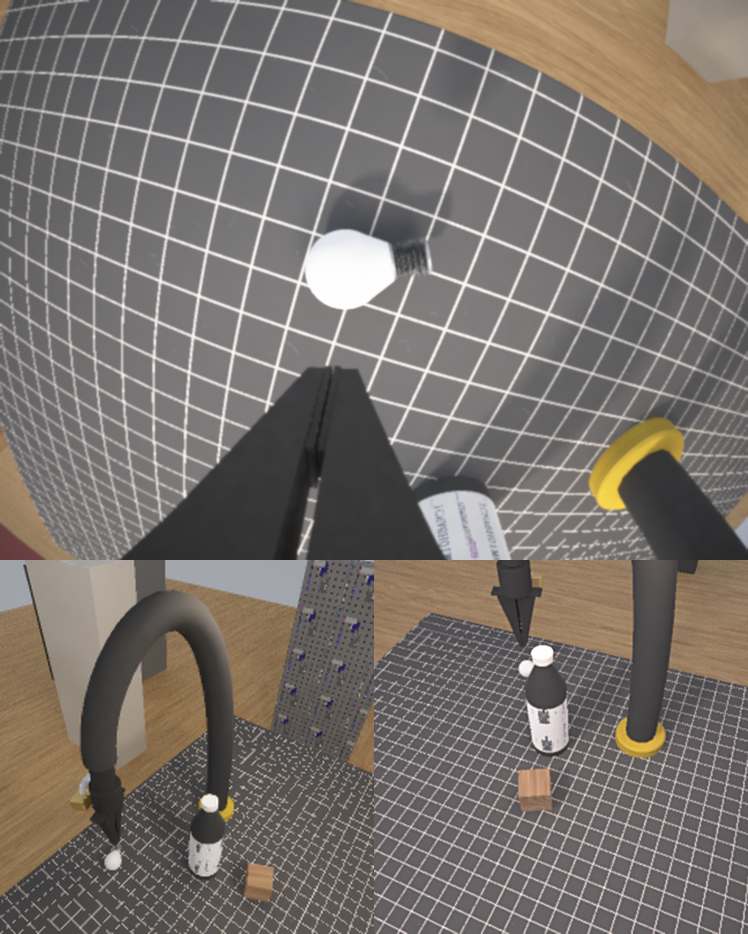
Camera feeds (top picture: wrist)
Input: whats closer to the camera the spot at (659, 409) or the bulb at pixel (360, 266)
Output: the bulb at pixel (360, 266)
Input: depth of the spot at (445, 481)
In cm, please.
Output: 21.7cm
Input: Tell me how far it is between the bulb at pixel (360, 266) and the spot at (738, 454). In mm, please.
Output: 501mm
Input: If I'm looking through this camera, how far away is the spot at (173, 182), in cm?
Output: 16.9cm
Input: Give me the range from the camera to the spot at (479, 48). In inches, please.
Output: 5.9in
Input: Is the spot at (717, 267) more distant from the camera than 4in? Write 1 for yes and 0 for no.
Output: 1
